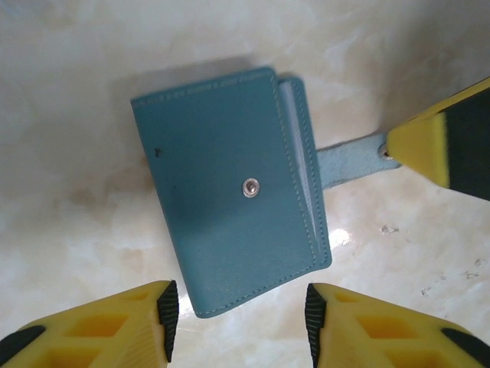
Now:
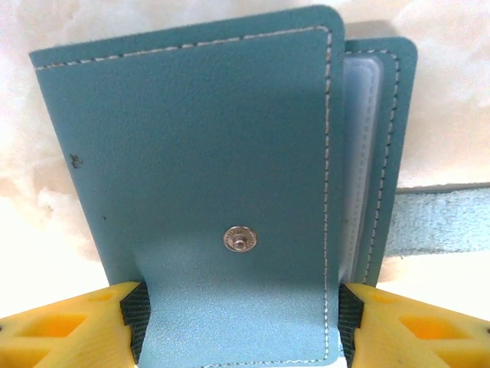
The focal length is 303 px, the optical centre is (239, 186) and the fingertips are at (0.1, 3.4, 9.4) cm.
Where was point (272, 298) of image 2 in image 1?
[275, 223]
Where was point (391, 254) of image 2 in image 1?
[325, 186]
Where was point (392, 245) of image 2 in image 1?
[324, 182]
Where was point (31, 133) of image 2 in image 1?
[105, 154]
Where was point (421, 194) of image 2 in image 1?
[328, 150]
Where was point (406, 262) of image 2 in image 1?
[334, 190]
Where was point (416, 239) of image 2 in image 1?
[334, 175]
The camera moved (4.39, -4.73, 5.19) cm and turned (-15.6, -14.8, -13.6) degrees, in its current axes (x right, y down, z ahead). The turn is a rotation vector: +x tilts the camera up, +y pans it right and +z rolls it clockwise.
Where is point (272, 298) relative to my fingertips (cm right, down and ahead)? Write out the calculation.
In image 1: (275, 223)
Lens distortion: small
With the camera's turn undone = (275, 223) rotated by (15.6, 14.8, 13.6) degrees = (358, 158)
Parallax in y = 158 - 298 = -140 px
Pixels from centre = 158 - 186 = -28 px
Depth = (focal length * move down - pixels from centre * move ahead) / parallax = (303 * (-4.73) - (-28) * 5.19) / (-140) = (-1433.19 - (-145.32)) / (-140) = -1287.87 / (-140) = 9.2 cm
Right of the camera = (x - centre x) * depth / focal length = (272 - 239) * 9.2 / 303 = 1.0 cm
Down from the camera = (y - centre y) * depth / focal length = (298 - 186) * 9.2 / 303 = 3.4 cm
From the fingertips = (right, down, depth) - fingertips = (1.0, 3.4, 9.2) - (0.1, 3.4, 9.4) = (0.9, 0.0, -0.2) cm
Between the fingers? yes
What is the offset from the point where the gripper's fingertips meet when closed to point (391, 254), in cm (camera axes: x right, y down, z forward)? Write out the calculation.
In image 1: (325, 186)
Lens distortion: small
With the camera's turn undone = (325, 186) rotated by (15.6, 14.8, 13.6) degrees = (430, 131)
Parallax in y = 131 - 254 = -123 px
Pixels from centre = 131 - 186 = -55 px
Depth = (focal length * move down - pixels from centre * move ahead) / parallax = (303 * (-4.73) - (-55) * 5.19) / (-123) = (-1433.19 - (-285.45)) / (-123) = -1147.74 / (-123) = 9.3 cm
Right of the camera = (x - centre x) * depth / focal length = (391 - 239) * 9.3 / 303 = 4.7 cm
Down from the camera = (y - centre y) * depth / focal length = (254 - 186) * 9.3 / 303 = 2.1 cm
From the fingertips = (right, down, depth) - fingertips = (4.7, 2.1, 9.3) - (0.1, 3.4, 9.4) = (4.6, -1.3, -0.1) cm
Between the fingers? maybe
